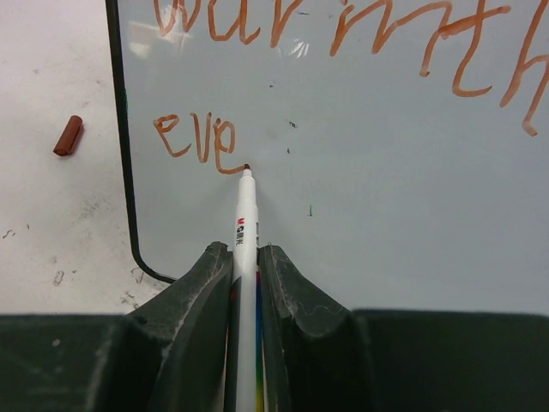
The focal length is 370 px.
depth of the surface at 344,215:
7.7 inches.
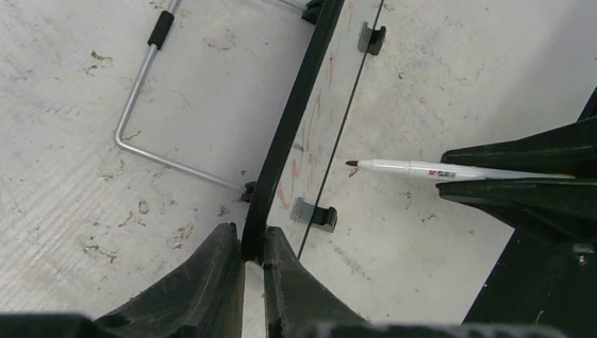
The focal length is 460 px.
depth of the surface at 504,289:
16.3 inches.
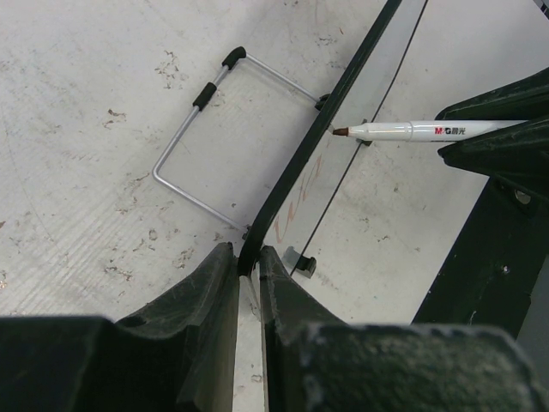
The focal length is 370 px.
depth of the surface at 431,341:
1.3 inches.
